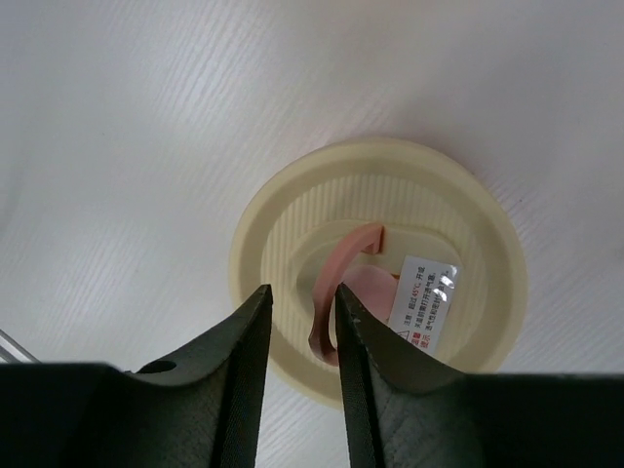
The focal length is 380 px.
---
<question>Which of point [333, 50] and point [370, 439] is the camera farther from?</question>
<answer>point [333, 50]</answer>
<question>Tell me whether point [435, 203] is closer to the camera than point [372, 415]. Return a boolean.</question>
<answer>false</answer>
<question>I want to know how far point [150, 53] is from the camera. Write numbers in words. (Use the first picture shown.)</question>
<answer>twenty centimetres</answer>
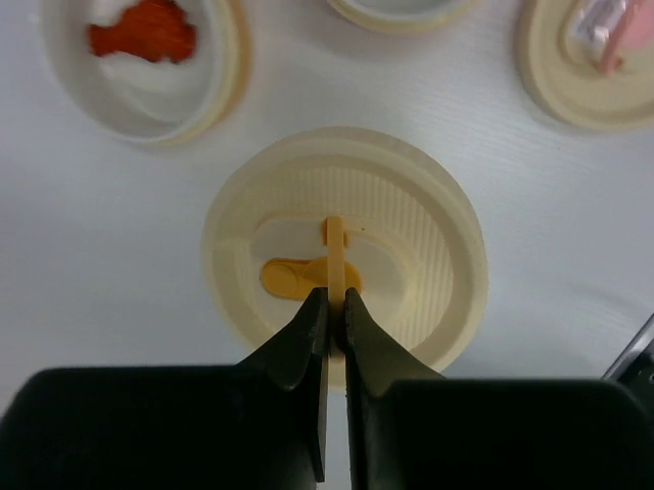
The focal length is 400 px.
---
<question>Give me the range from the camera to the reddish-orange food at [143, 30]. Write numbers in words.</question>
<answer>twenty-three centimetres</answer>
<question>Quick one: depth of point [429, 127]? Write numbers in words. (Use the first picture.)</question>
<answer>eighteen centimetres</answer>
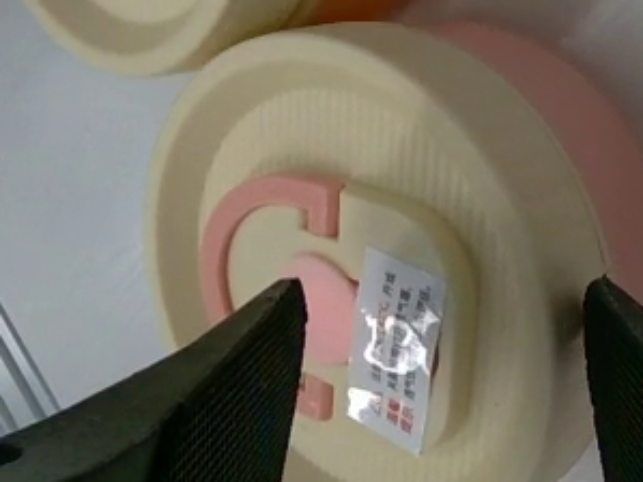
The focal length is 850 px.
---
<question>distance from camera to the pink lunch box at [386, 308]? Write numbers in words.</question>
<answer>seventeen centimetres</answer>
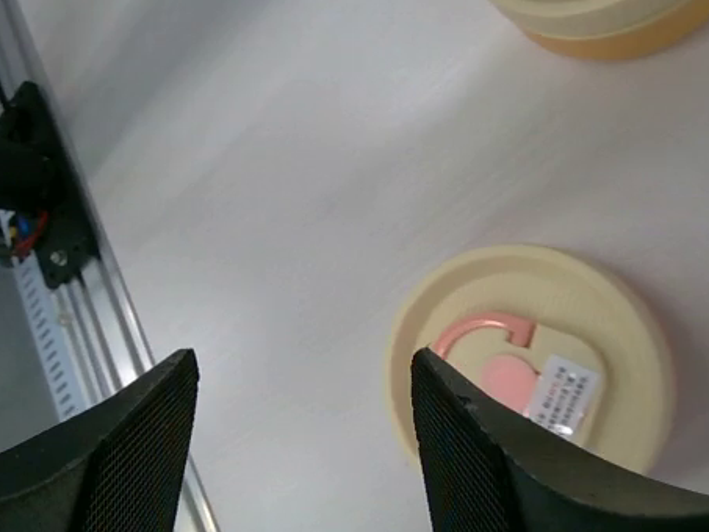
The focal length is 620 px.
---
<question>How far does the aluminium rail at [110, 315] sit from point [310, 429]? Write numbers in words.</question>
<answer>twenty-one centimetres</answer>
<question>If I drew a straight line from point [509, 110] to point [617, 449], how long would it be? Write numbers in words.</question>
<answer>eighteen centimetres</answer>
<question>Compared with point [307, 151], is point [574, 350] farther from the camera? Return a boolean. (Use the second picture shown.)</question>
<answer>true</answer>
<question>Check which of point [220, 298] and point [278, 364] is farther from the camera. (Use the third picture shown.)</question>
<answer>point [220, 298]</answer>
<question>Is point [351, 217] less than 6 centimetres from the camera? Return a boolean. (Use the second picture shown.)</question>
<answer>false</answer>
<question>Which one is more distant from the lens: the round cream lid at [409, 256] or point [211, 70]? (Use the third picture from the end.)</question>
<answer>point [211, 70]</answer>
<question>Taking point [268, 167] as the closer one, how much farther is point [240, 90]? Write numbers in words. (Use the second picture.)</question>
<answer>twelve centimetres</answer>
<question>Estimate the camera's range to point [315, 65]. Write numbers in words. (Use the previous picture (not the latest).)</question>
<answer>sixteen centimetres</answer>
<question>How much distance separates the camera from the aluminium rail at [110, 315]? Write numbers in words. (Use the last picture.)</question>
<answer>forty-nine centimetres</answer>
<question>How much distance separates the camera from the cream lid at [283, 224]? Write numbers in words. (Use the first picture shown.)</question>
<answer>eighteen centimetres</answer>
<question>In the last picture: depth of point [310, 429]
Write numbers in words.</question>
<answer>thirty-eight centimetres</answer>
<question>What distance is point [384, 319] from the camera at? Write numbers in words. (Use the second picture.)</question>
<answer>sixteen centimetres</answer>
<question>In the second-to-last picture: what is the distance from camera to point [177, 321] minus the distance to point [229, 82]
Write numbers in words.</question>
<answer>four centimetres</answer>
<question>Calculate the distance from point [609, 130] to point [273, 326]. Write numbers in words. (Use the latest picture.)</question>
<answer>twenty-three centimetres</answer>
